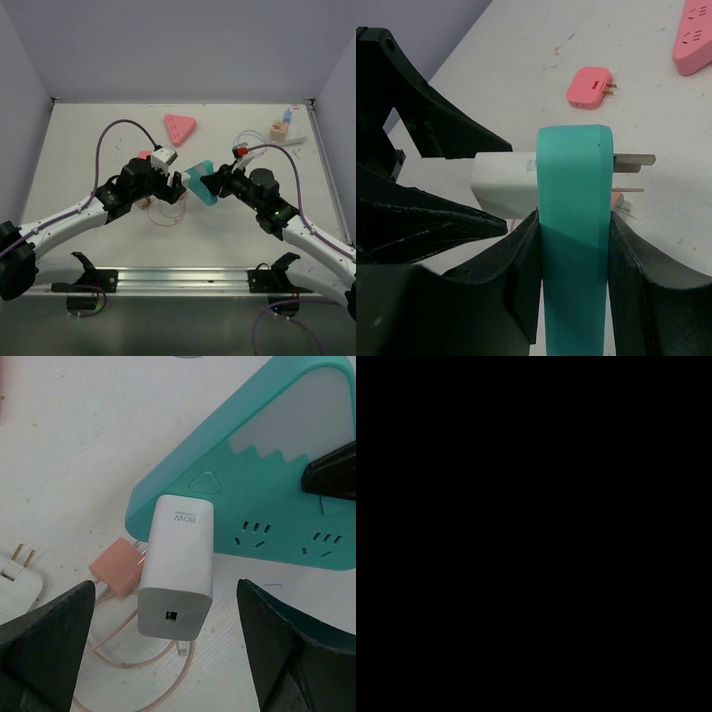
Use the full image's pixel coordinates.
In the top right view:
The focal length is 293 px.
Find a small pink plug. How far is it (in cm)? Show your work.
Location: (590, 88)
Endpoints: (578, 107), (600, 66)
Span in pixels = √((600 − 578)² + (107 − 66)²) = 47 px
True span ≈ 7.0 cm
Depth = focal length × true span / span in pixels = 293 × 7.0 / 47 = 43.6 cm
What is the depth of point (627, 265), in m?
0.09
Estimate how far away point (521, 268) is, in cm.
8.4
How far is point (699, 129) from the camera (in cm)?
34.1
